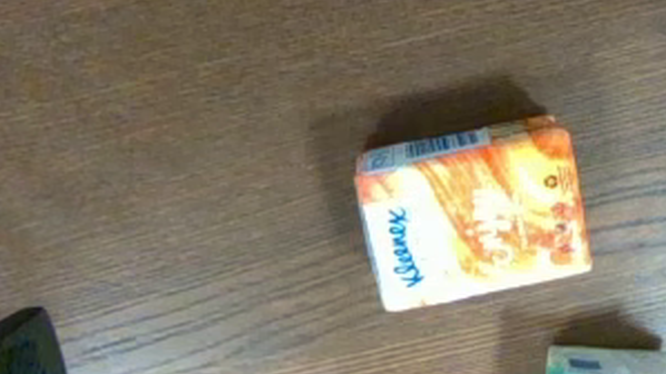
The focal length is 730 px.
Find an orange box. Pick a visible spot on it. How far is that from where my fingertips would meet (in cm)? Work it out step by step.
Where the fingertips would meet: pixel (414, 343), depth ≈ 9.5 cm
Orange box: pixel (468, 197), depth ≈ 24.8 cm
Ahead = object depth - fingertip depth = 24.8 - 9.5 = 15.3 cm
Right of the fingertips ≈ 1.7 cm
Down from the fingertips ≈ 0.4 cm
Distance = √(ahead² + right² + down²) = √(15.3² + 1.7² + 0.4²) = 15.4 cm
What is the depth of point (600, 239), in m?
0.28
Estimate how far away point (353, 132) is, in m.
0.27
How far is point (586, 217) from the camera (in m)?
0.28
